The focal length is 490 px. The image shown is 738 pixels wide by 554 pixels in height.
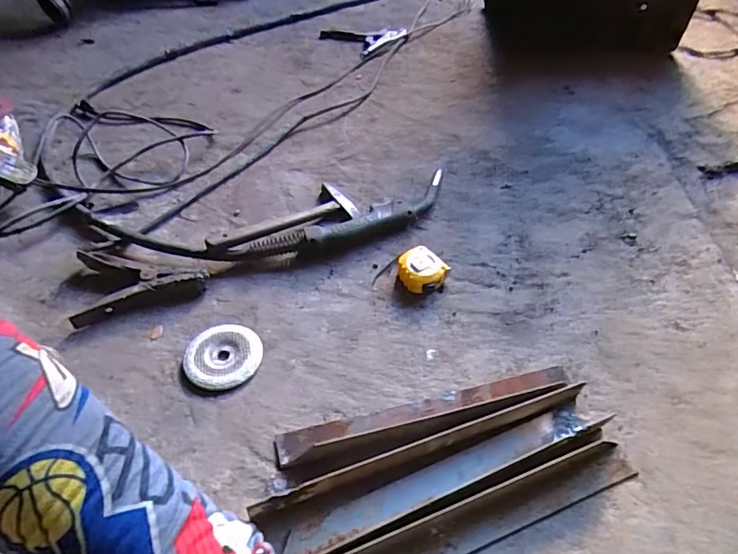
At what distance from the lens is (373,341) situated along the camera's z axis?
63.2 cm

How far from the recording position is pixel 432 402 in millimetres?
570

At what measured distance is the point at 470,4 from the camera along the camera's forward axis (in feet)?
4.849

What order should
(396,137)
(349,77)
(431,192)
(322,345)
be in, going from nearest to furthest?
(322,345), (431,192), (396,137), (349,77)

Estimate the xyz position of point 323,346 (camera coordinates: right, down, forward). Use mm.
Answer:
(-59, 89, 624)

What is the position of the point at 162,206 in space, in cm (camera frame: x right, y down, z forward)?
(-33.9, -11.6, 79.9)

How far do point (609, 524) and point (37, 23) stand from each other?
1.693 m

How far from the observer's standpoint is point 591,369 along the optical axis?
61.7 centimetres

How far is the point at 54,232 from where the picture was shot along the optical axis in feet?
2.406

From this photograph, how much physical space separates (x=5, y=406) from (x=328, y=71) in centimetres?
107.4

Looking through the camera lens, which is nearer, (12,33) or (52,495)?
(52,495)

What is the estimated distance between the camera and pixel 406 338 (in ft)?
2.084

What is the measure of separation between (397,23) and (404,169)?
69.5 cm

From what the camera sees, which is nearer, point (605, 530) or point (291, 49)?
point (605, 530)

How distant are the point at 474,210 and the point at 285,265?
33.2 centimetres

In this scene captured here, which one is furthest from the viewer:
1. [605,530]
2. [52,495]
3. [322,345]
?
[322,345]

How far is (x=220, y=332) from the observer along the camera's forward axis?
61.7 centimetres

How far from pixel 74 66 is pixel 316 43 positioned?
1.952 ft

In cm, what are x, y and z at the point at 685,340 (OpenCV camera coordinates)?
(42.8, 8.6, 65.8)

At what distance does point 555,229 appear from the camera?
79.5 centimetres

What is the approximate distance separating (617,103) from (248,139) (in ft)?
2.698

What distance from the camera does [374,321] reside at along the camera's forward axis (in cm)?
65.1

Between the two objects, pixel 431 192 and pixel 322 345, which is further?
pixel 431 192
